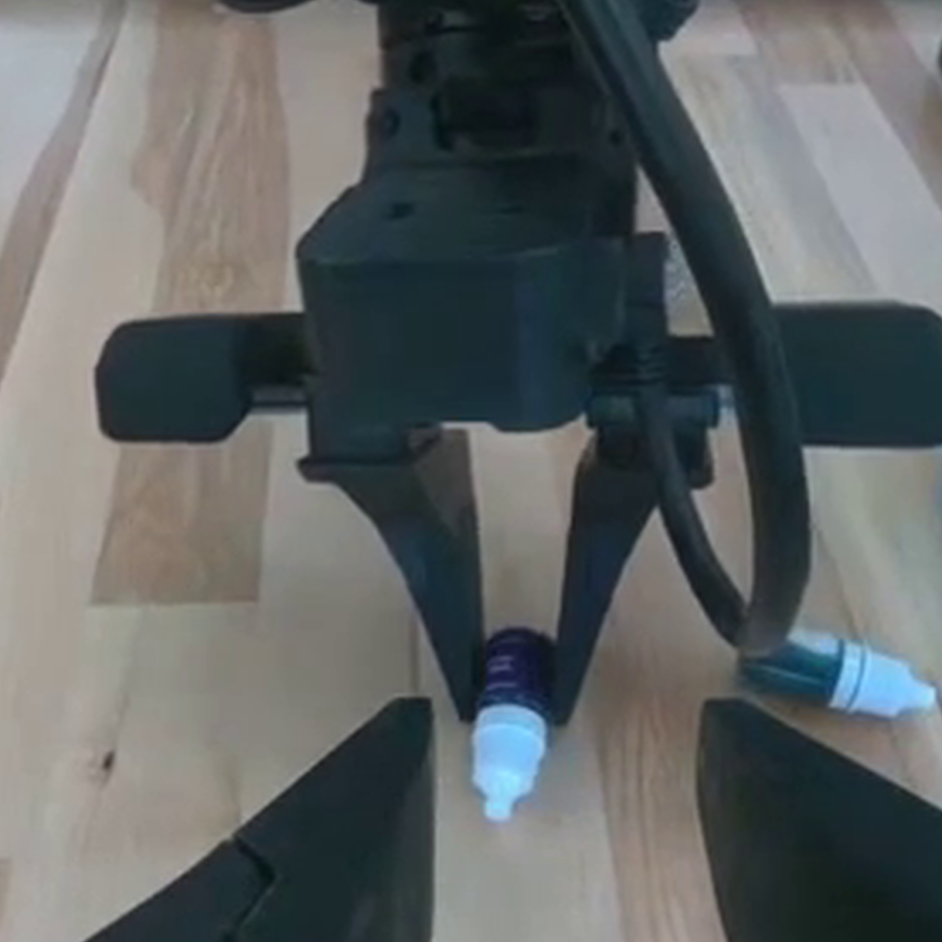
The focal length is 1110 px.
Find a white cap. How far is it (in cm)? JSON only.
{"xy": [508, 726], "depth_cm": 26.3}
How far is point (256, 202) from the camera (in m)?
0.435
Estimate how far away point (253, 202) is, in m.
0.435
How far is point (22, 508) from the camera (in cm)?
32.6
